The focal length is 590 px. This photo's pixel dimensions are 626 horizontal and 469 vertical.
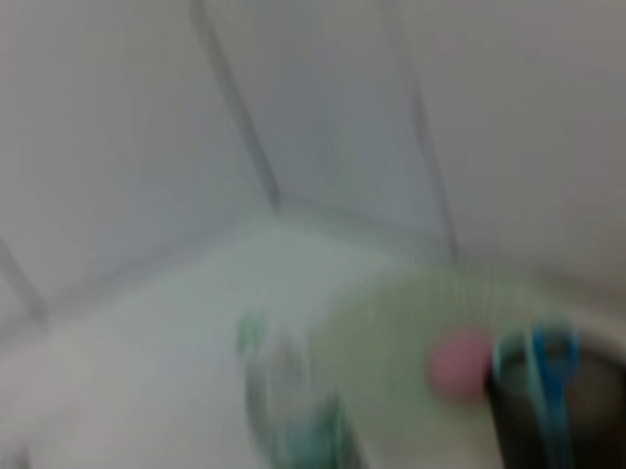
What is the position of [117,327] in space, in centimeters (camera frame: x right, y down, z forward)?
(-23.1, 10.6, 68.3)

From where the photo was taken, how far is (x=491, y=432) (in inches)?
16.59

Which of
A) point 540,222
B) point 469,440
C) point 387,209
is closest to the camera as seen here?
point 469,440

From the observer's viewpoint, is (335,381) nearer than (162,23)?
Yes

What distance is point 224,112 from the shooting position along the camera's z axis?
3.002 ft

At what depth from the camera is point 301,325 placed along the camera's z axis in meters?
0.592

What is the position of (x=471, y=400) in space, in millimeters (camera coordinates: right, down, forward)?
(115, 124, 450)

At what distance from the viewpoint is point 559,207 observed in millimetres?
533

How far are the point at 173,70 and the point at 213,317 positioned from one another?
39.7 centimetres

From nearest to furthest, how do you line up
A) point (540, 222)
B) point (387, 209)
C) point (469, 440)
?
1. point (469, 440)
2. point (540, 222)
3. point (387, 209)

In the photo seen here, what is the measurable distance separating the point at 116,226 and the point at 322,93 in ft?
1.228

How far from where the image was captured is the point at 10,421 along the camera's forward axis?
585mm

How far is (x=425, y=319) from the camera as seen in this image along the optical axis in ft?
1.788

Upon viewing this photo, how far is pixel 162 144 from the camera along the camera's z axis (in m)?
0.880

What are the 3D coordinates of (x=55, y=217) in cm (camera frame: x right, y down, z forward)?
(-36.9, -2.6, 83.4)

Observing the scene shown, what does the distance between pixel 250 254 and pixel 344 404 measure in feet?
1.017

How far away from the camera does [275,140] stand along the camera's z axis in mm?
920

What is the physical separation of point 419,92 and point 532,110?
0.442ft

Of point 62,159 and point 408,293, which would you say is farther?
point 62,159

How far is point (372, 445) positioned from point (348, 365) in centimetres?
9.1

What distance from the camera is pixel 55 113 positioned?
0.788 m

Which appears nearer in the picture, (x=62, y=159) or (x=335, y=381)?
(x=335, y=381)

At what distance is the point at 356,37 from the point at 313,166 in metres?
0.265
